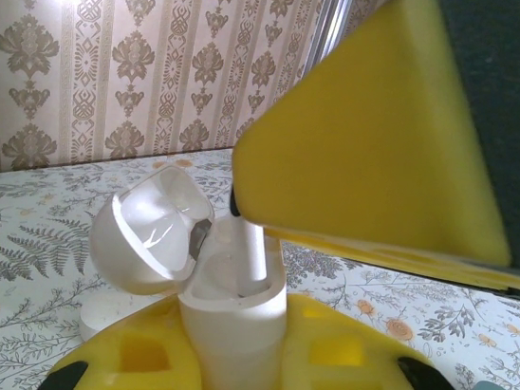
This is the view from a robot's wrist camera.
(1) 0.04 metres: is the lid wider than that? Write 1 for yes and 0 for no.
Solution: 0
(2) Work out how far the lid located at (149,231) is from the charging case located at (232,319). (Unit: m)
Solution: 0.023 metres
